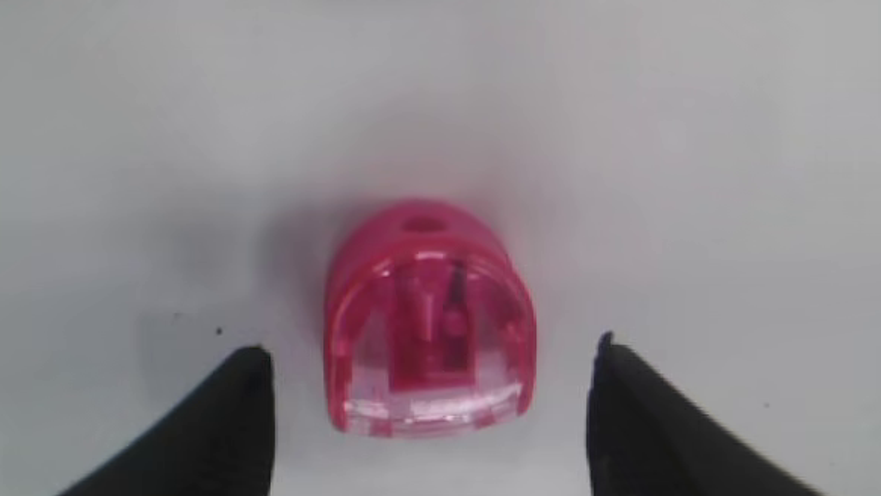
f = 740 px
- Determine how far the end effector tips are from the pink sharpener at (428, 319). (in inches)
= 0.5
